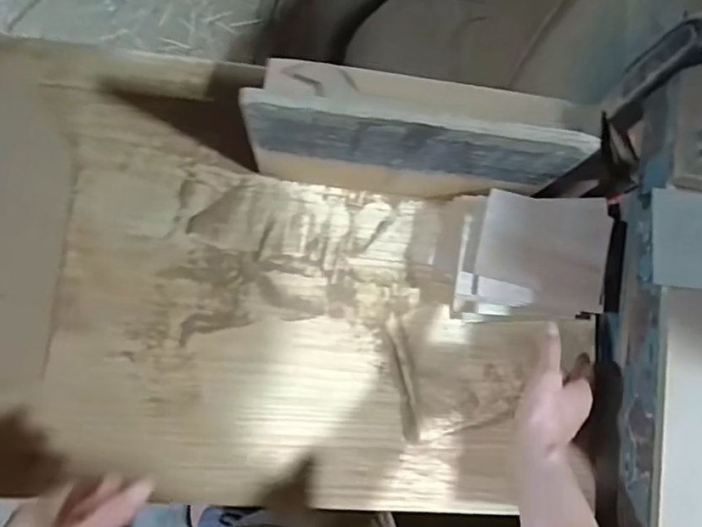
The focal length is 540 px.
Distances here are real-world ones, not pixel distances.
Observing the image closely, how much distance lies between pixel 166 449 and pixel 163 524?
728 millimetres

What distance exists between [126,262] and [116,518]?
331 millimetres

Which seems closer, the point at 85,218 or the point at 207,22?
the point at 85,218

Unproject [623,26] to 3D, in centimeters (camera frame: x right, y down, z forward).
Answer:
(41.3, -35.8, 80.4)

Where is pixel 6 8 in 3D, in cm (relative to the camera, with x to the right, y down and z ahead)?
(-89.2, -66.0, 145.9)

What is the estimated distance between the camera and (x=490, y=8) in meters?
1.377

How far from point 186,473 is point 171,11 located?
1.256m

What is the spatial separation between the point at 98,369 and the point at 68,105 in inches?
13.17

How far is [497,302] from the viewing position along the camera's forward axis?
655 mm

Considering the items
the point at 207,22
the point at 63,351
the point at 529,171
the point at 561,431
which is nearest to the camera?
the point at 561,431

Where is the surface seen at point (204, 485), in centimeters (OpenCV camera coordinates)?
(-17.5, 26.7, 66.3)

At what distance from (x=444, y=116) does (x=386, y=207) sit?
0.246 metres

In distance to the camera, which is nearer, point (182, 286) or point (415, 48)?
point (182, 286)

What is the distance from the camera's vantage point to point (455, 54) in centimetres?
148.5

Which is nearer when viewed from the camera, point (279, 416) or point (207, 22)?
point (279, 416)

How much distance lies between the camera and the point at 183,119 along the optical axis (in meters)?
0.753

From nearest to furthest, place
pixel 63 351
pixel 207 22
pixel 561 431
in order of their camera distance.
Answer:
pixel 561 431 → pixel 63 351 → pixel 207 22

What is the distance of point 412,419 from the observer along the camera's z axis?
2.281 feet

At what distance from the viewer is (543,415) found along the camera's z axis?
1.723 feet

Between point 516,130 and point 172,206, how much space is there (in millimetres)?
442

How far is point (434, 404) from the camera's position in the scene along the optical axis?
71.7 centimetres

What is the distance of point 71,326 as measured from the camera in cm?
67.2

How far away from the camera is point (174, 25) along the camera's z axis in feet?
4.829
